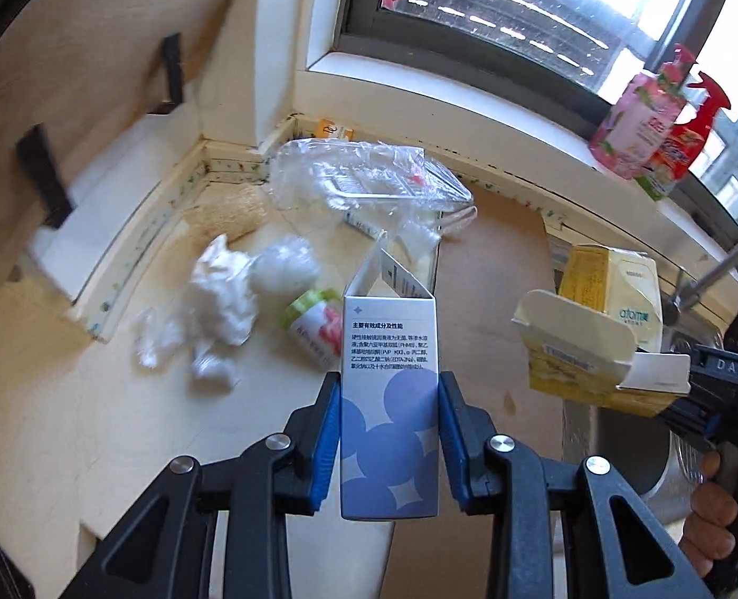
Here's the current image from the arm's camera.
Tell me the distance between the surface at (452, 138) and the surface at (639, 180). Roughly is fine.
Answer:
I'd say 35 cm.
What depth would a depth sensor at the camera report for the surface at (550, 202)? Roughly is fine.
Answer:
I'd say 42 cm.
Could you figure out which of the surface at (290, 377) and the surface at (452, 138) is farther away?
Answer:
That would be the surface at (452, 138).
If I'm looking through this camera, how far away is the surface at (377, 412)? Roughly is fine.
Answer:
10 cm or so.
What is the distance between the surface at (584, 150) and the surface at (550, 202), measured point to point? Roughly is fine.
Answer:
Roughly 12 cm in a straight line.
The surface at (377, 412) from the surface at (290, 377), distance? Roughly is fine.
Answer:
approx 18 cm
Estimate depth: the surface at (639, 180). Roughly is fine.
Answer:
39 cm.
